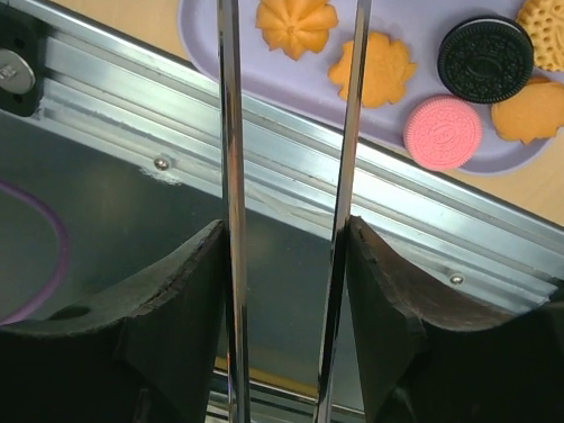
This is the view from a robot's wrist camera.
Question: If a divider is placed between the black round @ (487, 52) and the orange flower cookie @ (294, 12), on which side of it in the image does the orange flower cookie end up, left or right?
Answer: left

Question: Put a dot at the midpoint of the orange flower cookie and the pink round @ (444, 128): is the orange flower cookie to the dot's right or left?
Answer: left

Question: If a hook dragged the pink round @ (444, 128) horizontally until it lined up with the picture's centre, would it move right or left?
Answer: left

Question: With a gradient filter shading the upper part of the frame, which of the orange flower cookie or the pink round @ (444, 128) receives heavier shading?
Answer: the orange flower cookie

